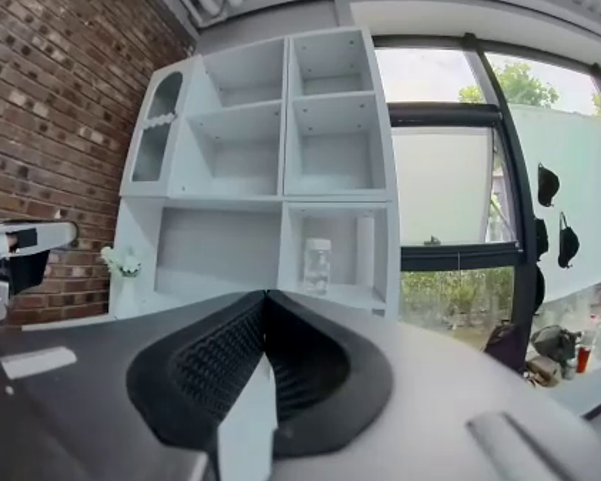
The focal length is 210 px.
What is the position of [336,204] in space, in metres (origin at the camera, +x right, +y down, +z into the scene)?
(0.090, -0.086, 0.534)

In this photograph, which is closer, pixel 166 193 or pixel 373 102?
pixel 373 102

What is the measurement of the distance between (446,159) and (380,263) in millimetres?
987

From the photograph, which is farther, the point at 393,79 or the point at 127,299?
the point at 393,79

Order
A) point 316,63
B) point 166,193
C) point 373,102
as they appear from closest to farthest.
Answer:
point 373,102 < point 166,193 < point 316,63

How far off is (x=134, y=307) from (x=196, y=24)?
71.76 inches

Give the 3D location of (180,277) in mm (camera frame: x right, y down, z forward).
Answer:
(-542, 192, 921)

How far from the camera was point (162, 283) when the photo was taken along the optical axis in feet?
3.088

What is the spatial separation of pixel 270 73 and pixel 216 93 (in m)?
0.275

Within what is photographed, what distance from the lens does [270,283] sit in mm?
844

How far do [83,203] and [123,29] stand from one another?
873 millimetres

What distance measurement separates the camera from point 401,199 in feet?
3.898

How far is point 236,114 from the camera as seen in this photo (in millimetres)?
629

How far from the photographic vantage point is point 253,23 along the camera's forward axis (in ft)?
3.096

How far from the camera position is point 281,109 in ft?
1.859

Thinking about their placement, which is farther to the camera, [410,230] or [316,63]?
[410,230]

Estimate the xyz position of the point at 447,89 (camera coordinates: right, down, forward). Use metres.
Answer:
(0.999, -0.900, 1.058)

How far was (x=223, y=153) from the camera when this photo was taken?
0.855 metres

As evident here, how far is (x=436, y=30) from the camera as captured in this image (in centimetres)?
94.5

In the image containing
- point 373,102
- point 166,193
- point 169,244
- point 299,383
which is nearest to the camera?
point 299,383

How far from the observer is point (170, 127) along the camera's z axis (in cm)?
62.8

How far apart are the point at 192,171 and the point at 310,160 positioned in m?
0.463

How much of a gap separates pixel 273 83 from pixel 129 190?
789mm
